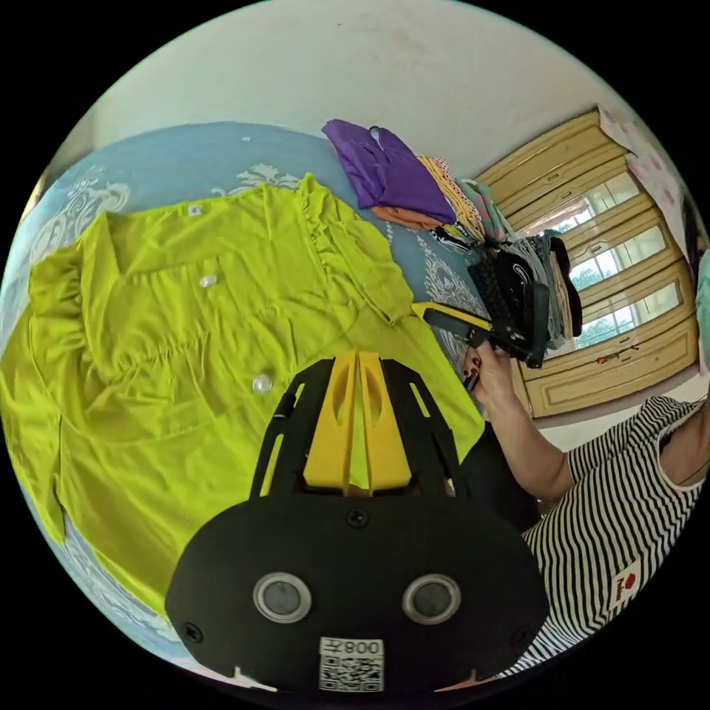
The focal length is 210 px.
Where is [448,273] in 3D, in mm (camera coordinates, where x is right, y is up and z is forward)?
(300, 297, 619)

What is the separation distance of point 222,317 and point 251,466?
17.5cm

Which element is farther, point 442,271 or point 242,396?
point 442,271

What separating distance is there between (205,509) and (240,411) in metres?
0.121

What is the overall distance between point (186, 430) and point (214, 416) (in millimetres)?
36

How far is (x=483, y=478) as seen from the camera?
16.61 inches

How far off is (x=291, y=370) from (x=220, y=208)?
294mm

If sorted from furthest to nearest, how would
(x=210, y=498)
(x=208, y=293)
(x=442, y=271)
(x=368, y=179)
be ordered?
(x=442, y=271), (x=368, y=179), (x=208, y=293), (x=210, y=498)

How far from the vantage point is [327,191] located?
0.335 meters

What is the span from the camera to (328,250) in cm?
32.8

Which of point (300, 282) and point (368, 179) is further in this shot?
point (368, 179)

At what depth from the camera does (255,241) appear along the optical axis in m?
0.263

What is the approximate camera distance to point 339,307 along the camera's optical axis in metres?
0.313

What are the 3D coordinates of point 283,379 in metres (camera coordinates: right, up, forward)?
(-0.090, -0.020, 0.240)

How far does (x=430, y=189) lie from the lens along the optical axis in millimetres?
497

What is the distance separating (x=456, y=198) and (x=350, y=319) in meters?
0.698

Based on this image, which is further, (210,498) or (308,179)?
(308,179)

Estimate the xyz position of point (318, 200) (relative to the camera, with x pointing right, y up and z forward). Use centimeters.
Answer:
(-7.7, 31.1, 32.5)

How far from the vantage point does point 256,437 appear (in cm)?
20.5

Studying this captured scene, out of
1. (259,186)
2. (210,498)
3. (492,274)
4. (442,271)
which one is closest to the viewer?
(210,498)

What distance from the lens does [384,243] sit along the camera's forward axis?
39.9cm

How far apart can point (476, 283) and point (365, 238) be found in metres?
0.629

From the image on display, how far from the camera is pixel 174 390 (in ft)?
0.548
